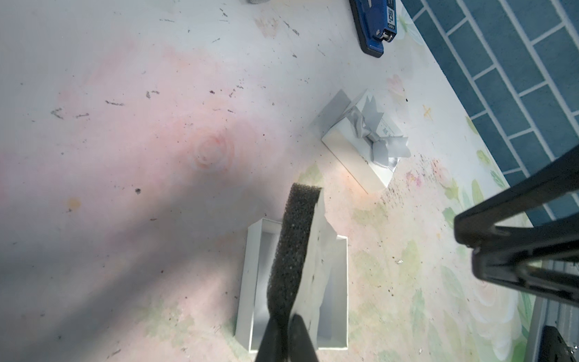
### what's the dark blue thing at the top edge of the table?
looks like a stapler

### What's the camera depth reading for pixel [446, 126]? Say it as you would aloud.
thirty-eight centimetres

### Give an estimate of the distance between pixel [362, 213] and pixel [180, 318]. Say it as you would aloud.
seventeen centimetres

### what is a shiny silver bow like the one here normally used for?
it's used to decorate a gift.

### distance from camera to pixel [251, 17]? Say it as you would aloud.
twenty-three centimetres

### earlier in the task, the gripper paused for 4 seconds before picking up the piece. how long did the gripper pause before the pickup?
it paused for 4 seconds.

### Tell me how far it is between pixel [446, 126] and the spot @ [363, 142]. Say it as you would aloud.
twenty-four centimetres

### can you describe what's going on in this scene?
a gripper is holding a piece with a rough black side and a pale side over an open white box. the table has a faded floral pattern, with a small white box topped by a silver bow and a blue stapler further back. there are blue tiles with pale grout lines off to the right.

